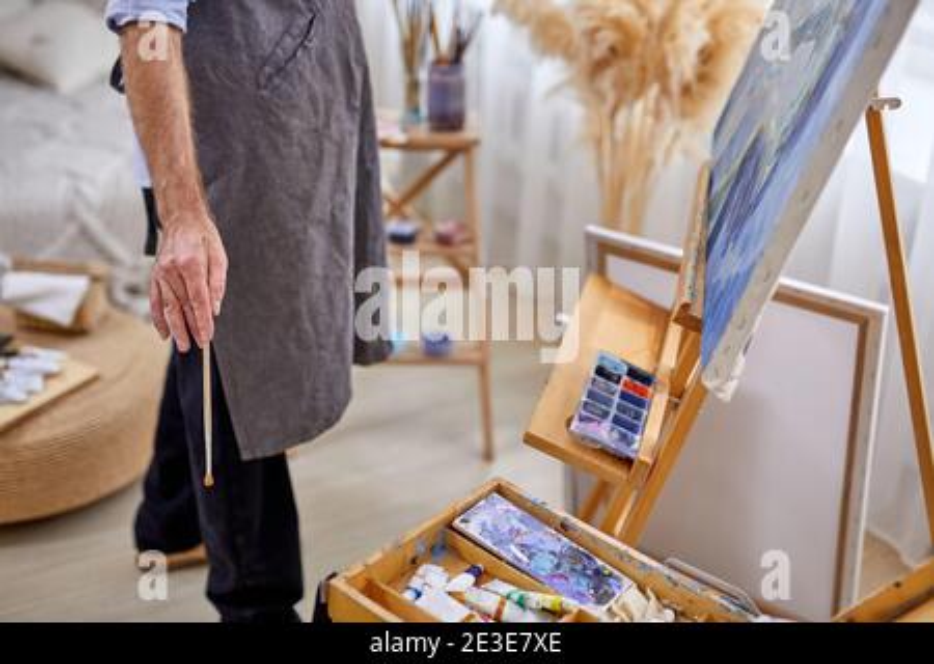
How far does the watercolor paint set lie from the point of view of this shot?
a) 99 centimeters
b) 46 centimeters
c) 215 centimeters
c

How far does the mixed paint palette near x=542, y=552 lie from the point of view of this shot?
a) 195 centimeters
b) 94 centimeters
a

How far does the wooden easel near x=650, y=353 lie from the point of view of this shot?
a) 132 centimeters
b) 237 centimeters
b

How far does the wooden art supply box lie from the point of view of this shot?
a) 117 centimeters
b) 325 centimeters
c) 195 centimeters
c

